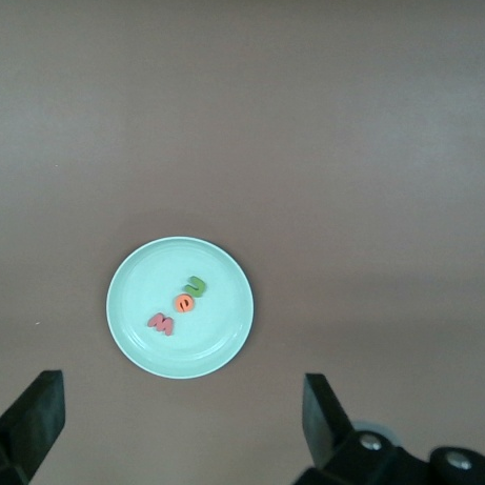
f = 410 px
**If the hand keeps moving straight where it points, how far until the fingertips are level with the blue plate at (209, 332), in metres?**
Approximately 0.399 metres.

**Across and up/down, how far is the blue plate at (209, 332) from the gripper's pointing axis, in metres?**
0.009 metres to the right / 0.127 metres down.

